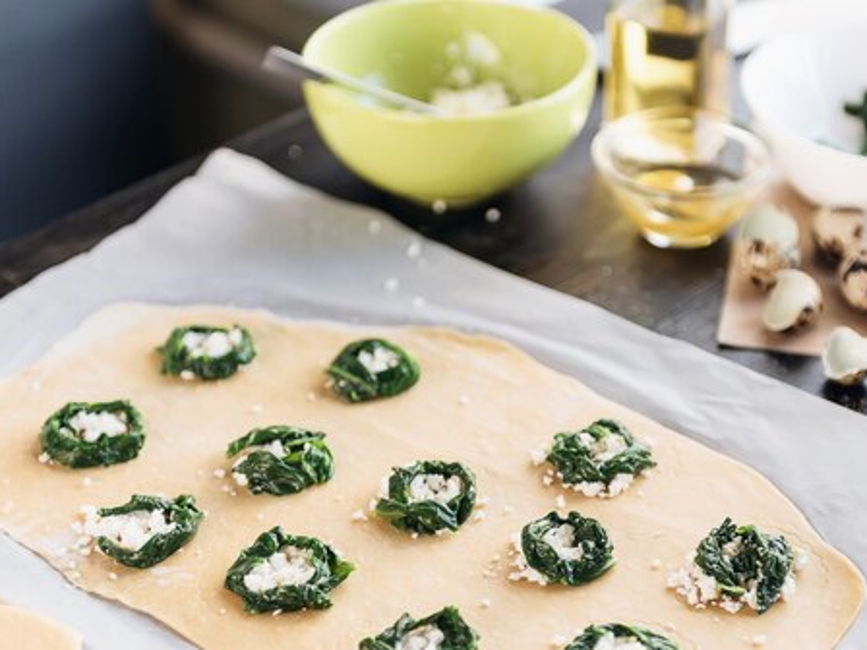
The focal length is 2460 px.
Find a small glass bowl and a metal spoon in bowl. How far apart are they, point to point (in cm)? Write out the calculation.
Small glass bowl: pixel (682, 173), depth ~ 113.6 cm
Metal spoon in bowl: pixel (343, 80), depth ~ 112.1 cm
Offset across the image ~ 16.1 cm
Depth offset = 113.6 - 112.1 = 1.5 cm
Total distance = sqrt(offset across the image**2 + depth offset**2) = sqrt(16.1**2 + 1.5**2) = 16.2 cm
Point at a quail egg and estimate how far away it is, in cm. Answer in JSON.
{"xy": [765, 244], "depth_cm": 108.0}
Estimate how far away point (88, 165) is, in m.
1.424
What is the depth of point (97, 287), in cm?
110.3
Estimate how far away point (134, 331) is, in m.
1.079
